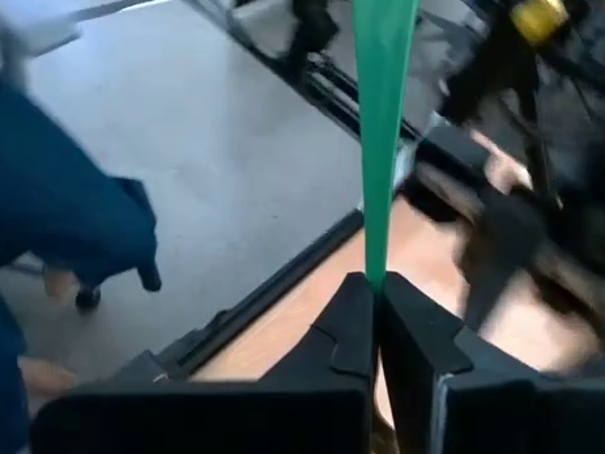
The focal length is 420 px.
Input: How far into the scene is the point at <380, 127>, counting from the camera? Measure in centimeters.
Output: Somewhere near 9.9 centimeters.
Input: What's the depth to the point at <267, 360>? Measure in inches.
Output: 16.2 inches, roughly.
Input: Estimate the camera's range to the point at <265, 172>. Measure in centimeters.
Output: 160.9 centimeters.
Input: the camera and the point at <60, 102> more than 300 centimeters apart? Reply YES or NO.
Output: NO
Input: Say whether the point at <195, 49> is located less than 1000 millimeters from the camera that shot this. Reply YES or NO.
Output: NO
